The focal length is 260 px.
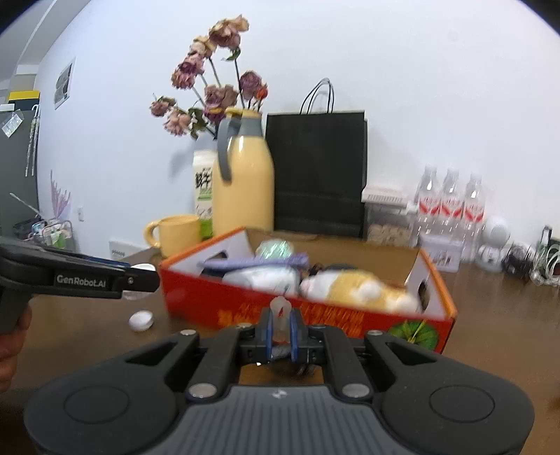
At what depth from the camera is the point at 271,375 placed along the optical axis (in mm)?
225

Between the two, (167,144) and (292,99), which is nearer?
(292,99)

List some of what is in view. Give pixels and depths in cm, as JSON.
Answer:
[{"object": "brown table", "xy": [490, 314], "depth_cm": 30.8}]

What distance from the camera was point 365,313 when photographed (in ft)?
0.70

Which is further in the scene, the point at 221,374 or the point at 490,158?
the point at 490,158

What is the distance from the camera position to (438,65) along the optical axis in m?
0.46

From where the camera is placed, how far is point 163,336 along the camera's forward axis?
27.2cm

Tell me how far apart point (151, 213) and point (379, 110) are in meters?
0.93

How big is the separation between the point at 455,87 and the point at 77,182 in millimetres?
1906

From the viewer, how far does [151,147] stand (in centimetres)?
90.0

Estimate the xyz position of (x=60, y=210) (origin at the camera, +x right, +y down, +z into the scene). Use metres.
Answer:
(-1.665, -0.319, 1.416)

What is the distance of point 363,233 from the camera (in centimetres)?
57.9

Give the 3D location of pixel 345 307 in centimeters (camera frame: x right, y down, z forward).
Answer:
(5.6, 4.7, 21.8)

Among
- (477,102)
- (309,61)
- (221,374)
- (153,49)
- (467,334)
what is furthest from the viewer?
(153,49)

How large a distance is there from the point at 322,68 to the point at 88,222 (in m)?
1.48

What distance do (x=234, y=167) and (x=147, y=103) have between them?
742 mm

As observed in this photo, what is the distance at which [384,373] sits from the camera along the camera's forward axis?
0.217ft

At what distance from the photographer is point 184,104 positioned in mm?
787
